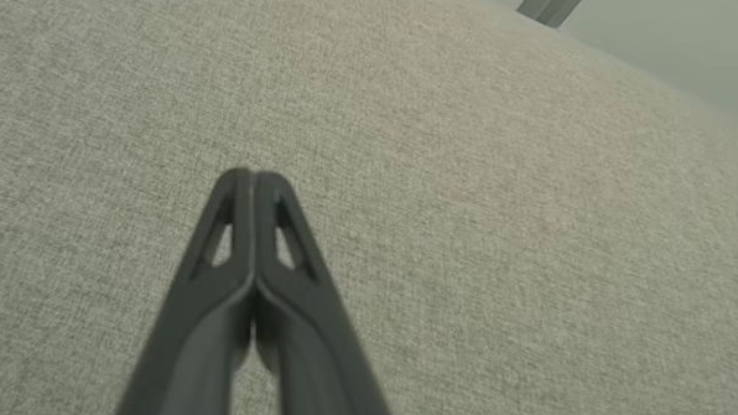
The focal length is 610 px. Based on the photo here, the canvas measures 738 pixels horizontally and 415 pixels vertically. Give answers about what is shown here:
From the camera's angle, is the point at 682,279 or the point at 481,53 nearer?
the point at 682,279

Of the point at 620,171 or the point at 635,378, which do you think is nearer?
the point at 635,378

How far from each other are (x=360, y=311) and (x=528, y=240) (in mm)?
93

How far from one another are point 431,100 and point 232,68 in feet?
0.336

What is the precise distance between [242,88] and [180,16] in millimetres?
50

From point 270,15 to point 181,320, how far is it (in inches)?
9.74

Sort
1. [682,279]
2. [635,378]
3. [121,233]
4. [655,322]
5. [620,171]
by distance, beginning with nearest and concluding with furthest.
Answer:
[121,233] → [635,378] → [655,322] → [682,279] → [620,171]

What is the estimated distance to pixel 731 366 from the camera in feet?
0.924

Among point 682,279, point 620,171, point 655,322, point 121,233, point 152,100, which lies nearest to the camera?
point 121,233

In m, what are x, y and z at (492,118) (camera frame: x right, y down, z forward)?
(0.060, -0.045, 0.320)

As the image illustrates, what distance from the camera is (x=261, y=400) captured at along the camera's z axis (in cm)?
17.7

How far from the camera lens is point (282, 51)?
0.905ft

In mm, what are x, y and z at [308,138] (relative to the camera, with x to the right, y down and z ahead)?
(-24, -28, 248)

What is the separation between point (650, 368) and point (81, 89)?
239mm

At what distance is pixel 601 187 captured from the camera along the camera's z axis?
0.322 metres

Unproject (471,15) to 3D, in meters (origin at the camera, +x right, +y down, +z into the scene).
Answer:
(0.065, -0.125, 0.406)

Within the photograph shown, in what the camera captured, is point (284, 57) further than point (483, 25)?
No

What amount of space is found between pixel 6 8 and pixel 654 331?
29.1 centimetres

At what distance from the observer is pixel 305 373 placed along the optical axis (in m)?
0.070

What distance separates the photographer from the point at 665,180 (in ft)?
1.178

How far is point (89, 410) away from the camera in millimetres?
152

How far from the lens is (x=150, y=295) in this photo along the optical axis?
0.176m

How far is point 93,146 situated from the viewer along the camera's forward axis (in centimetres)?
19.5
